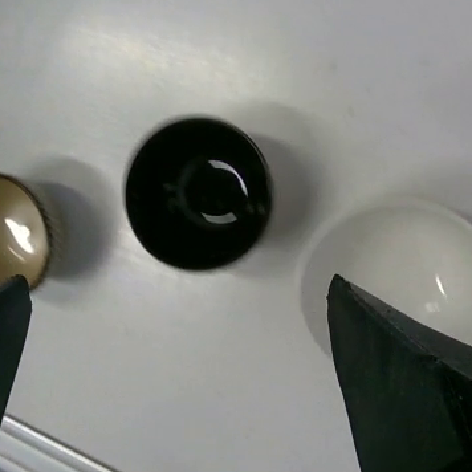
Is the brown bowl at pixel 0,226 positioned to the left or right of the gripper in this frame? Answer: Left
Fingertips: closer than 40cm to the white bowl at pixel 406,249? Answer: Yes
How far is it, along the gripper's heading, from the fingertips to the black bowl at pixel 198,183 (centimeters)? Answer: 21.0cm
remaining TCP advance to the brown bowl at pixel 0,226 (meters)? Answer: 0.227m
